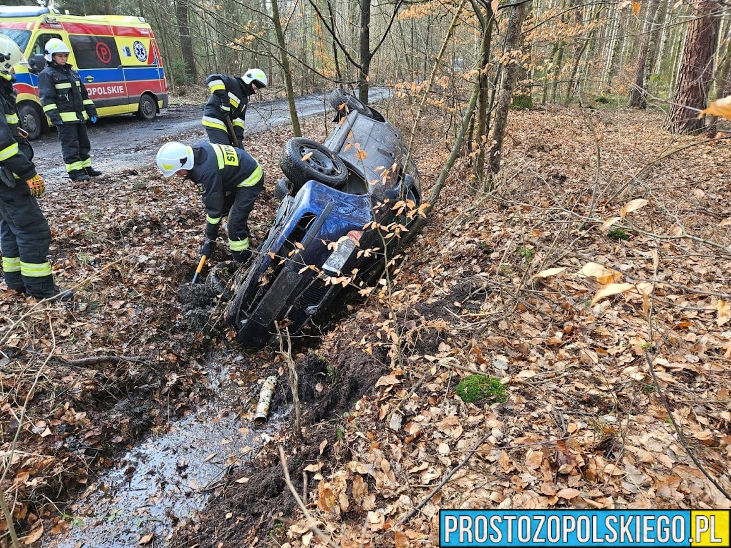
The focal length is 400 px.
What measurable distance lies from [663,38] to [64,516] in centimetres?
2419

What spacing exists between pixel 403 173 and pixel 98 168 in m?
7.03

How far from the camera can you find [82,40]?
1103 cm

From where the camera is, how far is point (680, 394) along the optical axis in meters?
2.68

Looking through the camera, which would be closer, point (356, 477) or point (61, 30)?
point (356, 477)

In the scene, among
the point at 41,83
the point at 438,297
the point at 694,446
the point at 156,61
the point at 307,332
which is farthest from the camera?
the point at 156,61

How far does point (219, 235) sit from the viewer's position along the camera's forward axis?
20.5 feet

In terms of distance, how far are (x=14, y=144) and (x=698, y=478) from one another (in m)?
6.01

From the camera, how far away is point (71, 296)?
14.9 ft

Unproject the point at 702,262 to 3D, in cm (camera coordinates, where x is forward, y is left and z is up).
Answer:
(396, -331, 11)

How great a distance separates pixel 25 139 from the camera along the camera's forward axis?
4.49m

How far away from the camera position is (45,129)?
10.4 m

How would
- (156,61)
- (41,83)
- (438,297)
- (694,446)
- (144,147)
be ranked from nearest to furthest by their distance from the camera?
(694,446) < (438,297) < (41,83) < (144,147) < (156,61)

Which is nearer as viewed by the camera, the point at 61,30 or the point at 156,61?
the point at 61,30

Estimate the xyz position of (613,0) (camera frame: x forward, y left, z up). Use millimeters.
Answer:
(4883, -2998, 3311)

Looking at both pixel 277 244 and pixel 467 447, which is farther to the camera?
pixel 277 244

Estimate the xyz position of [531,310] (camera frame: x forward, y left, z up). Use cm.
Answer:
(358, -147, -32)

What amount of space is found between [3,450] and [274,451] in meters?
2.02

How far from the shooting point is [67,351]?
3.95 m

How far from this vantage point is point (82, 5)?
16.5 meters

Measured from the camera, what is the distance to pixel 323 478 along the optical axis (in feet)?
8.97

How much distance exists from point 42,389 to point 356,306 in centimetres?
308

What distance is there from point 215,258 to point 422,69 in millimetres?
9136
